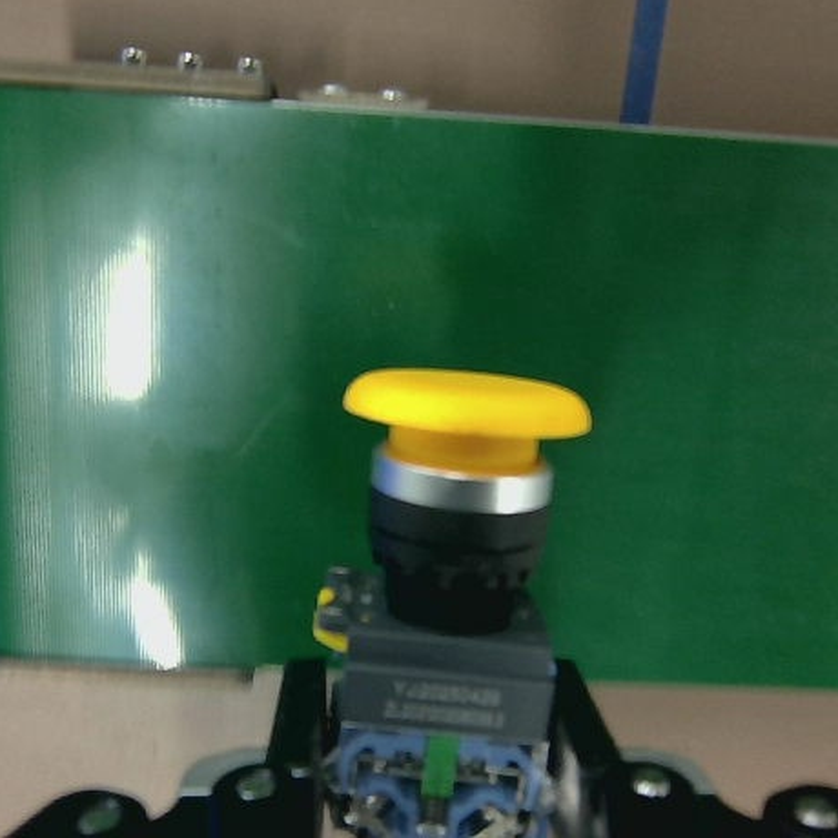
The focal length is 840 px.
Input: I want to know how far the yellow button near (465,490) is from the camera. In millimeters, please. Answer in a sentence.
Output: The range from the camera to the yellow button near (465,490) is 134 mm.
Input: Operator question: how far should I jog the arm left/right and up/down to center on the yellow button near (465,490), in millimeters? Answer in a sentence.
Output: The planar move that aligns the end effector with the yellow button near (465,490) is 2 mm to the right and 46 mm up.
